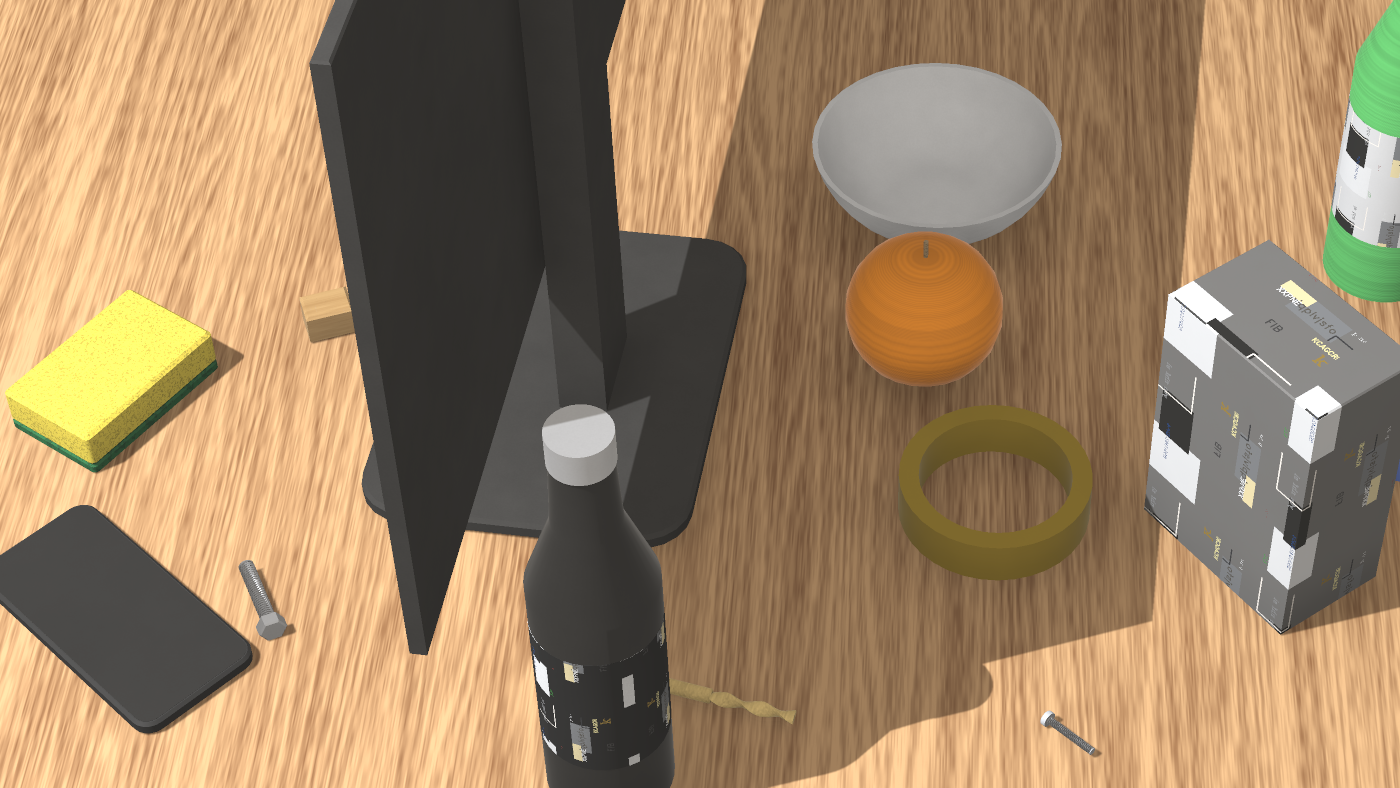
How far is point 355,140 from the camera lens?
1.069m

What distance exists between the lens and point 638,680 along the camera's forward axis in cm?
126.5

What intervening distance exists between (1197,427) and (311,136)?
57.1cm

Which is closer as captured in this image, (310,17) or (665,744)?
(665,744)

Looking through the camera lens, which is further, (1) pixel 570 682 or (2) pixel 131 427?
(2) pixel 131 427

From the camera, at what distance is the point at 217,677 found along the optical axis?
1.388m

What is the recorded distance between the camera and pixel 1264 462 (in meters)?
1.336

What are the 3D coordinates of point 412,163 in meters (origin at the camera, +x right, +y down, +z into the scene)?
(-0.114, -0.092, 1.155)

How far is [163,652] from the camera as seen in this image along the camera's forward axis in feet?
4.590

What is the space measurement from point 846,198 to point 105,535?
42.6 centimetres

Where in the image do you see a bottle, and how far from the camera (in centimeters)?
(596, 620), 122.9 centimeters

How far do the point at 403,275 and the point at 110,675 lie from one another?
0.337m

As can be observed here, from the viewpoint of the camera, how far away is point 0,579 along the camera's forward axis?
4.707ft

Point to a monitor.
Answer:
(460, 260)

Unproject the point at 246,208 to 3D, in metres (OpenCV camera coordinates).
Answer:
(-0.255, -0.104, 1.630)

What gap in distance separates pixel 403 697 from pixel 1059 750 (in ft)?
1.022

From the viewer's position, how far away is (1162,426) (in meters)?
1.400

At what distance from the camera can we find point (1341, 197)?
1521mm

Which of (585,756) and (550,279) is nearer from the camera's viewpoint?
(585,756)
